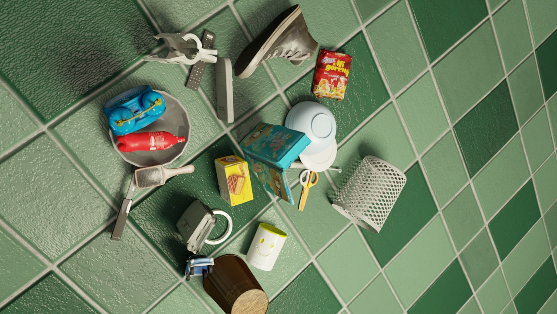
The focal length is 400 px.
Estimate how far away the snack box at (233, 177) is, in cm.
100.6
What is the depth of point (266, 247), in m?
1.05
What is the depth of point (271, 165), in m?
0.92
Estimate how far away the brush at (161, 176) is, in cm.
91.5
